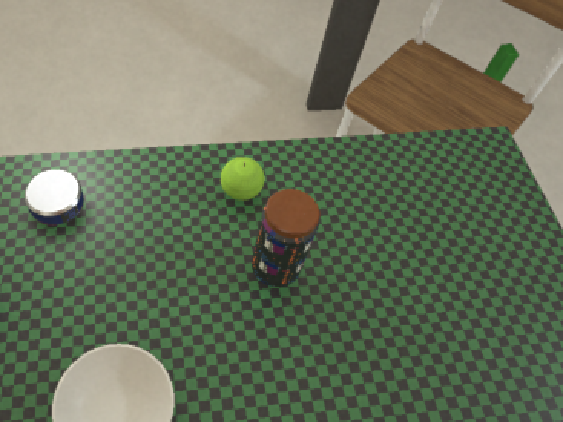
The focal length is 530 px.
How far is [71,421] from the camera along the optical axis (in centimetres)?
61.4

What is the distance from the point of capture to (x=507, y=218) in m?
0.91

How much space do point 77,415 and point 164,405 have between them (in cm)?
10.9

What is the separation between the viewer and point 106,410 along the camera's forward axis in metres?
0.64

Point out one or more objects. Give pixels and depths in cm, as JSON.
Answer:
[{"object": "jar", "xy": [284, 237], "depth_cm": 66.0}, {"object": "bowl", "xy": [112, 405], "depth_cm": 64.4}, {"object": "can", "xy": [54, 197], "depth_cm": 76.0}]

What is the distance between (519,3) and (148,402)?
4.809 ft

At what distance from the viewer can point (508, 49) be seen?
216.6 centimetres

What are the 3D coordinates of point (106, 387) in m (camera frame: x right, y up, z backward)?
(-0.224, -0.227, -0.655)

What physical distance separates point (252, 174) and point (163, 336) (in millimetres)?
274

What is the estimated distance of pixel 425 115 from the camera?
64.22 inches

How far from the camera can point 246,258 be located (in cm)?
79.4

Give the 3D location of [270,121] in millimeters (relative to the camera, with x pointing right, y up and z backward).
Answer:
(-48, 358, -2157)

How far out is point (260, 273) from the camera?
2.487 ft

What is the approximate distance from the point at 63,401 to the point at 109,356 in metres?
0.07

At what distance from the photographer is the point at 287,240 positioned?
66.4 centimetres
